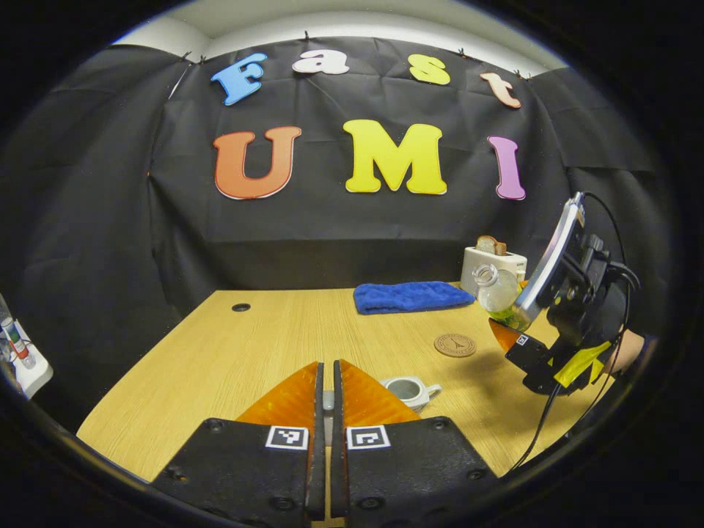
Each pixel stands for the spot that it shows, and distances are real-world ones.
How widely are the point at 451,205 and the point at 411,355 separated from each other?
0.579 metres

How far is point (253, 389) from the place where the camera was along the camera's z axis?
0.281 meters

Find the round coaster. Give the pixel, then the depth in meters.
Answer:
(455, 344), 0.421 meters

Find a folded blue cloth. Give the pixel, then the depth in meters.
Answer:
(411,296), 0.631 meters

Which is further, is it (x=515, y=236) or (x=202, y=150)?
(x=515, y=236)

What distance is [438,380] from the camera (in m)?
0.318

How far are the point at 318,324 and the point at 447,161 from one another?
0.725 meters

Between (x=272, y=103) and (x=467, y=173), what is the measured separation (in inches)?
29.82

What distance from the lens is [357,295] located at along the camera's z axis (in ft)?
2.183

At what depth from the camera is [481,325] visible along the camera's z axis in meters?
0.491

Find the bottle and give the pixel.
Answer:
[496, 292]

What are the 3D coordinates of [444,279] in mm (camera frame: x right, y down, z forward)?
(328, 61, 779)

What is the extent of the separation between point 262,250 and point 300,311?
26.2 centimetres

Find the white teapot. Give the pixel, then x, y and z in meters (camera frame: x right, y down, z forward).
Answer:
[410,390], at (0.075, 0.170, 0.238)

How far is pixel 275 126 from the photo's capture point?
0.648m

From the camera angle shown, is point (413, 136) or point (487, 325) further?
point (413, 136)

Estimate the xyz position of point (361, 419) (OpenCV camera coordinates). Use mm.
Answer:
(7, 76, 80)

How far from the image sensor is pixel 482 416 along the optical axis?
0.721 feet

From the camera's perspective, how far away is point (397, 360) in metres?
0.384

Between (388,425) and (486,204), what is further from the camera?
(486,204)

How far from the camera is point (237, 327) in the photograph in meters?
0.472
